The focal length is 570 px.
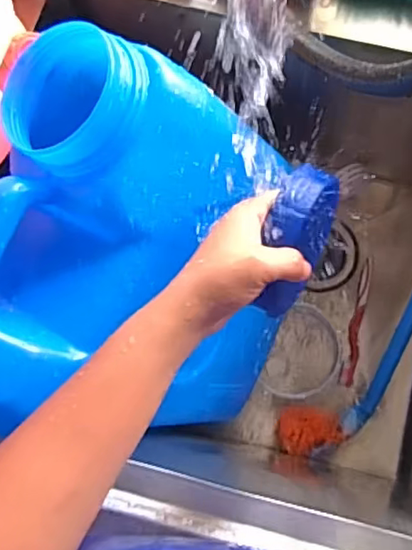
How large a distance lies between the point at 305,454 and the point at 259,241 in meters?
0.473

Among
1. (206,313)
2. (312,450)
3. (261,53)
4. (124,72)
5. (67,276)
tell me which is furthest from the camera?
(312,450)

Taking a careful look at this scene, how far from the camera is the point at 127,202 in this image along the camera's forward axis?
456 mm

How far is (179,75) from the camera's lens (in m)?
0.456

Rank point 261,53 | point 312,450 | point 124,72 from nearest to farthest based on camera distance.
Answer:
point 261,53 → point 124,72 → point 312,450

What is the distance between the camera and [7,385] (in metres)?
0.463

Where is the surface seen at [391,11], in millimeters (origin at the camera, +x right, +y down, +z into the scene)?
(196, -281, 558)

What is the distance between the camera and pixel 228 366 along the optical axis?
65.2 cm

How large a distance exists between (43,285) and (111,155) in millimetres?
125

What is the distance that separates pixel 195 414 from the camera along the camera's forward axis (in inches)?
25.66

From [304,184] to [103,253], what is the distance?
170 millimetres

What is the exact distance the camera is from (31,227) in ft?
1.629

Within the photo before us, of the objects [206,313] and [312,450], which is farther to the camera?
[312,450]

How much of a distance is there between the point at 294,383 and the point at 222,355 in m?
0.245

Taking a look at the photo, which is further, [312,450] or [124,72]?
[312,450]

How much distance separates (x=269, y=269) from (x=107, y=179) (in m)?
0.158

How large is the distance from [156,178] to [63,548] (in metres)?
0.249

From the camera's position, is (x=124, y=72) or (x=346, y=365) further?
(x=346, y=365)

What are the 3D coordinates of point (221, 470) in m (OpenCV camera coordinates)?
(0.022, 0.217, 0.702)

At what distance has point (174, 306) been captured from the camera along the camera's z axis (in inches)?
14.84

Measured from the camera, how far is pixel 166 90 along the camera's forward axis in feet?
1.466

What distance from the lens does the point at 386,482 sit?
2.610 feet

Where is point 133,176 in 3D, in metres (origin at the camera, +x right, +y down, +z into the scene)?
(-0.056, -0.079, 0.451)
